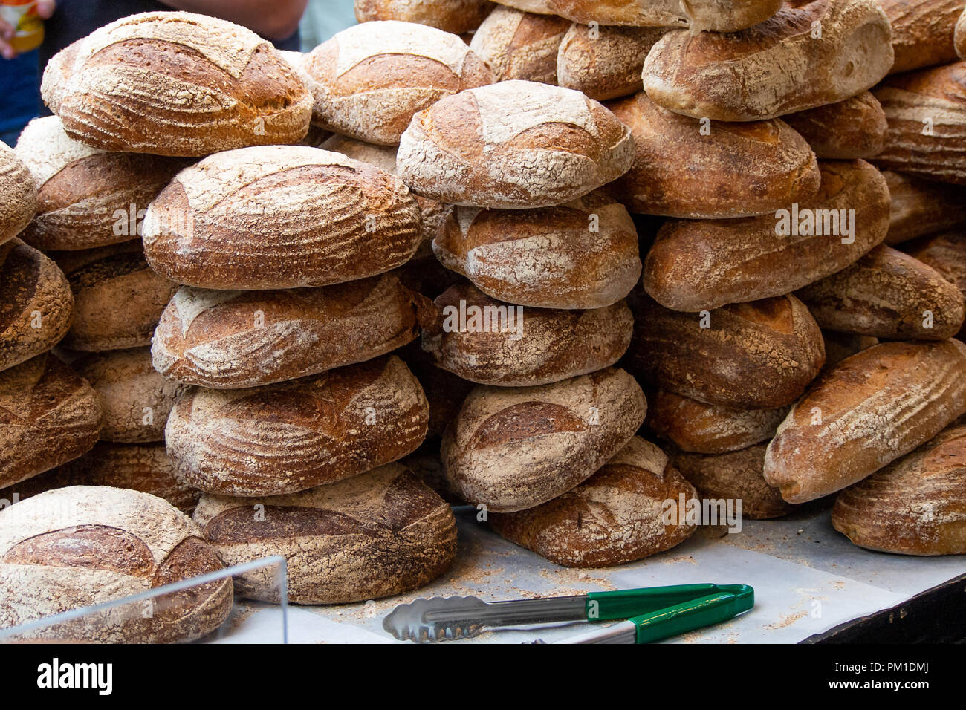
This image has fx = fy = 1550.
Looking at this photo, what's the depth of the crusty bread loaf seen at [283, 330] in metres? Its depth is about 1.31 metres.
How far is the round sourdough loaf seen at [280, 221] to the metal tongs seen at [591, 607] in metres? They're about 0.41 metres apart.
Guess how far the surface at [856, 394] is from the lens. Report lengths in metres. That's 1.46 metres.
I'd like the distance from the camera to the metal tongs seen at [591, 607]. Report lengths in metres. Approximately 1.28 metres.
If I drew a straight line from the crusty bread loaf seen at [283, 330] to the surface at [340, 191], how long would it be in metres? I'd say 0.13 metres.
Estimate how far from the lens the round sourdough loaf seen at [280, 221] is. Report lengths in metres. Close to 1.27 metres.
